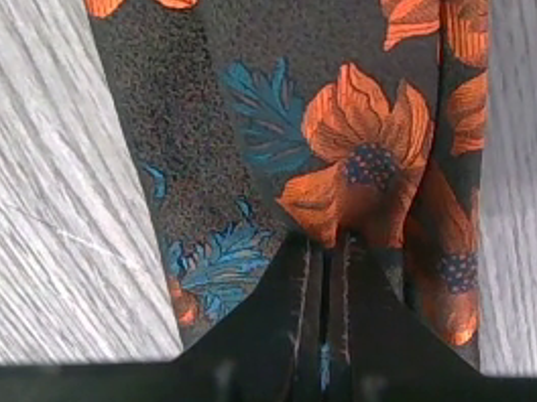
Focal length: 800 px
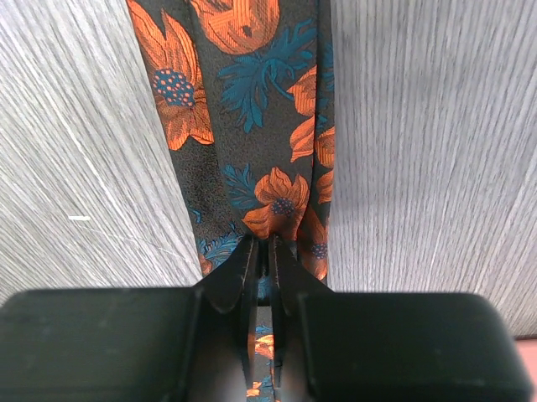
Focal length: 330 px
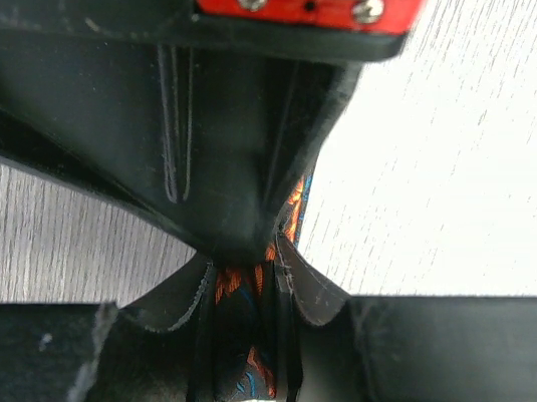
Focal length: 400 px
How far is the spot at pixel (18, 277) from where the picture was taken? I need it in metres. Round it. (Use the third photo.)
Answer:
0.14
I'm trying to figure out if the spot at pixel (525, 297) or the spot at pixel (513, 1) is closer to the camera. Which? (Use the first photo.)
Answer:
spot at pixel (513, 1)
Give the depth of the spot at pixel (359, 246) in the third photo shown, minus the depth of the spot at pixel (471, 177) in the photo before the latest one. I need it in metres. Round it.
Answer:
0.03
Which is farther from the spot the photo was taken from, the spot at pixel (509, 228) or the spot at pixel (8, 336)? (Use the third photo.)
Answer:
spot at pixel (509, 228)
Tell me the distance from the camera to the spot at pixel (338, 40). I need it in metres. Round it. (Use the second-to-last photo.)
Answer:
0.10
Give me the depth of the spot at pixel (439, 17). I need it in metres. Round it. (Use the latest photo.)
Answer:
0.14
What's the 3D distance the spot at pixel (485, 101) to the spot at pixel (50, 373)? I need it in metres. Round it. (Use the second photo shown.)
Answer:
0.13
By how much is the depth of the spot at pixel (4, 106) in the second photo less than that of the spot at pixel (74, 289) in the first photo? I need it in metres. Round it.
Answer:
0.06
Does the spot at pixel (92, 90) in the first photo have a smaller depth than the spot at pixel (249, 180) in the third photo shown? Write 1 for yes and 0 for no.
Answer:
0
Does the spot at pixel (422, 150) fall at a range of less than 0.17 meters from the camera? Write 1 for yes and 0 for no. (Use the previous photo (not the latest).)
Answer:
1
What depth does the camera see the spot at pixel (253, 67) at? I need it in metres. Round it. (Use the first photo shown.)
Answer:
0.11
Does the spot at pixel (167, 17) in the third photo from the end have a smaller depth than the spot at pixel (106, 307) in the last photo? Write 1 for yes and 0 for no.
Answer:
0
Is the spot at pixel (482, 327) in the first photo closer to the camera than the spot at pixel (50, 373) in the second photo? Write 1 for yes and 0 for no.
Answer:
0
